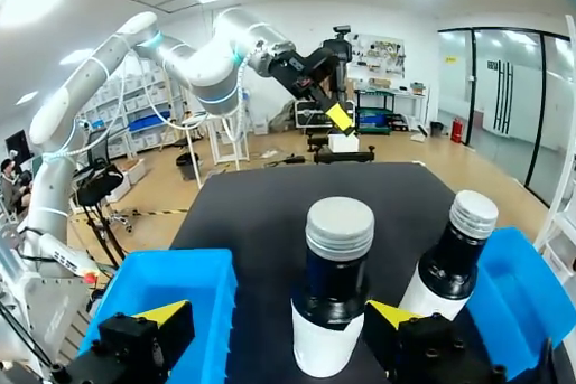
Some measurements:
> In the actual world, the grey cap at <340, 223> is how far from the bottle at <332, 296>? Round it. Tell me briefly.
Roughly 2 inches in a straight line.
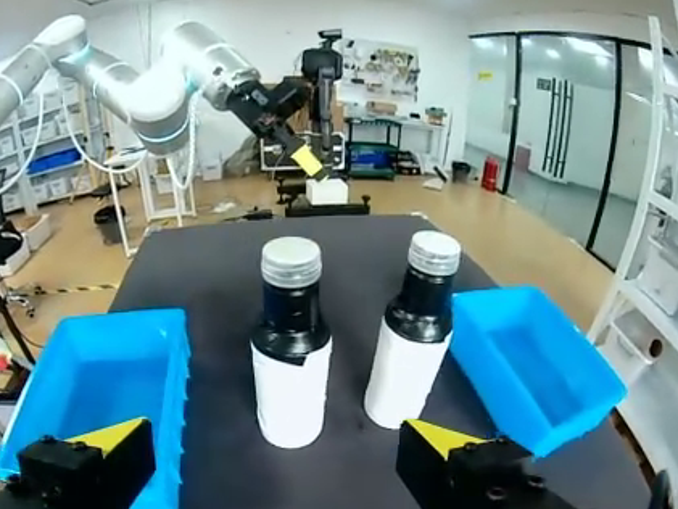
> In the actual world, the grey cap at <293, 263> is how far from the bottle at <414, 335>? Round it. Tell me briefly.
Roughly 5 inches in a straight line.
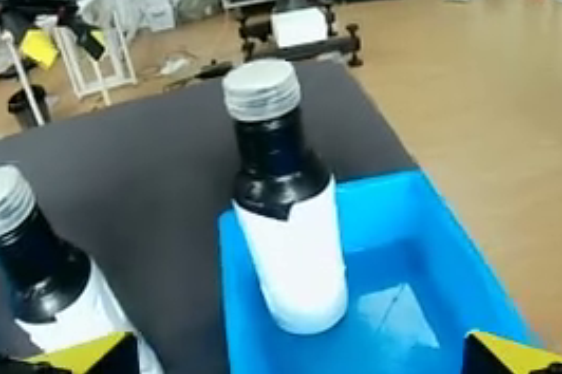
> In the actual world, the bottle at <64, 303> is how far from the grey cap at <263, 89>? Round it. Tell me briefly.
Roughly 6 inches in a straight line.
